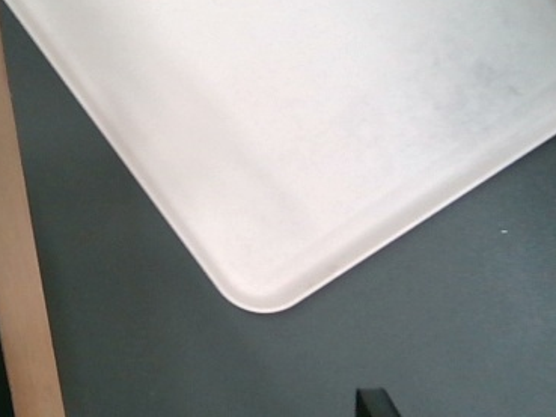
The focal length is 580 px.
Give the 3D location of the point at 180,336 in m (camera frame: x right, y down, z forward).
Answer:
(-0.067, 0.088, 0.394)

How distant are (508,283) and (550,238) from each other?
0.037 meters

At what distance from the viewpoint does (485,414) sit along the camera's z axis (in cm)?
39.9

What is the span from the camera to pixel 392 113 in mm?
362

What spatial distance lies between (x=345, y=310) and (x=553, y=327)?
130 mm

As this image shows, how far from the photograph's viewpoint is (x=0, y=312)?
0.174 m

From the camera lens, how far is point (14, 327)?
0.182 metres

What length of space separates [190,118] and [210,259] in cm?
9.3

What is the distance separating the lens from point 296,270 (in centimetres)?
38.2

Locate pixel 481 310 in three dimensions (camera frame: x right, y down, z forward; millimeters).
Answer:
(128, 65, 386)

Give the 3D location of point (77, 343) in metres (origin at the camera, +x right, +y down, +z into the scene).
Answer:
(-0.141, 0.095, 0.396)

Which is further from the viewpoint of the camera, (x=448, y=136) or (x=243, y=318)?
(x=243, y=318)

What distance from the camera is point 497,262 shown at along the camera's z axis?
1.245ft

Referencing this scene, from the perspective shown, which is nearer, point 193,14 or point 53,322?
point 193,14

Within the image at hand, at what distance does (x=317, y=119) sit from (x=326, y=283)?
4.18 inches

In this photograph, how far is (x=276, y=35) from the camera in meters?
0.354

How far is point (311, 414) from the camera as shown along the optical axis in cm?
40.2

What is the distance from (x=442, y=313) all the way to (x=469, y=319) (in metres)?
0.017

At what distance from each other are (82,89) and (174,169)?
78 millimetres

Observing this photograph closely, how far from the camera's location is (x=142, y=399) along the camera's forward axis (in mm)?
403

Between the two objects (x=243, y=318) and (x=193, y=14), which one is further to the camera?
(x=243, y=318)
